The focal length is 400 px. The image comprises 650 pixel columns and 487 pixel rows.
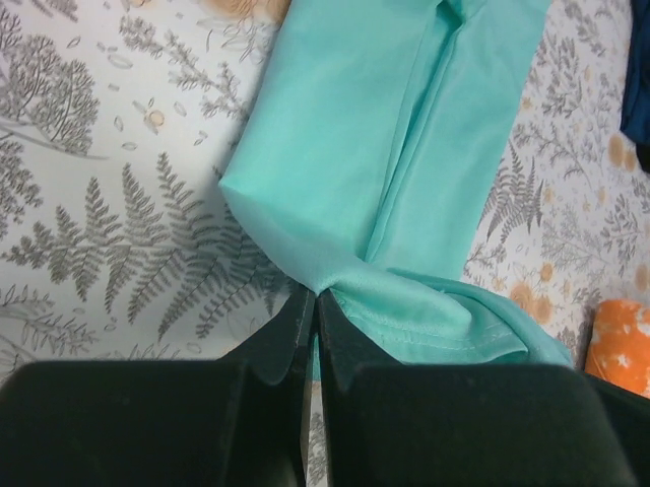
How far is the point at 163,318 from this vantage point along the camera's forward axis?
0.714ft

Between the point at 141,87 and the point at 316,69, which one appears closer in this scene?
the point at 141,87

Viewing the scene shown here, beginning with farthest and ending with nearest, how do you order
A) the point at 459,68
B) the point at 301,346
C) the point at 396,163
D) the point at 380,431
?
the point at 459,68, the point at 396,163, the point at 301,346, the point at 380,431

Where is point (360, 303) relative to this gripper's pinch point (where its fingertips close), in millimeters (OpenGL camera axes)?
(18, -4, -8)

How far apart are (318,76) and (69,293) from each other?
0.626ft

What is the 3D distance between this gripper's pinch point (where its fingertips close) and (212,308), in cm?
10.3

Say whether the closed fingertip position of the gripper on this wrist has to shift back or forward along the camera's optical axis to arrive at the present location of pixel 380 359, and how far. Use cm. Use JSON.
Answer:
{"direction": "back", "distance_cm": 6.9}

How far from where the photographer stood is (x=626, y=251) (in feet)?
1.666

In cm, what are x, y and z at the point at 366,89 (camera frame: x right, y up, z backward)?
(3.4, 11.0, -27.7)

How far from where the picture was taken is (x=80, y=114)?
0.641 feet

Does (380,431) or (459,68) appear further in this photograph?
(459,68)

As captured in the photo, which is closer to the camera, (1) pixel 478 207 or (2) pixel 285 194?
(2) pixel 285 194

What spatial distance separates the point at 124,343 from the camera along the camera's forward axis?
20.8cm

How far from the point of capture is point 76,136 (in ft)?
0.639

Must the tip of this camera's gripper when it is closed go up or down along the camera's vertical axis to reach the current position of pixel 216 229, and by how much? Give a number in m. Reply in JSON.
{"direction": "up", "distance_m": 0.028}

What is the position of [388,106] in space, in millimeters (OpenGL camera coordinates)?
(52, 103, -288)

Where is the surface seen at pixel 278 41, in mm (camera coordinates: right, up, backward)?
(-24, 127, -245)

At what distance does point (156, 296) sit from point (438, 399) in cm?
20.9

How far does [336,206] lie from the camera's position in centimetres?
26.5

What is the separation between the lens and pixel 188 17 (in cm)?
22.1

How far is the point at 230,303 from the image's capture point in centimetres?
23.7

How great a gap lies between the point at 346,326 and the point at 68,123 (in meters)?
0.178

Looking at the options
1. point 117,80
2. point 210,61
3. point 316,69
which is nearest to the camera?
point 117,80

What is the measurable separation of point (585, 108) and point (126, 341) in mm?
516

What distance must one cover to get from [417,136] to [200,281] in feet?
0.628

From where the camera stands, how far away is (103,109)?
0.200 meters

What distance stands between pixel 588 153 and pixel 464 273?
0.823ft
